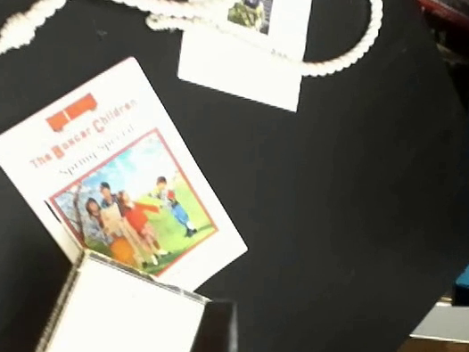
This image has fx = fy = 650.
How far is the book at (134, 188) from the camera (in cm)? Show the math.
Physical size ≈ 13.7 cm
Opposite edges: (52, 237), (191, 155)
Size in pixels = sqrt((191 - 52)^2 + (237 - 155)^2) = 161 px
Depth = focal length * physical size / size in pixels = 650 * 13.7 / 161 = 55.3 cm
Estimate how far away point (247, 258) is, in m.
0.628
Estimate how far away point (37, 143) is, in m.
0.500
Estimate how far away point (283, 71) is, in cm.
62.9
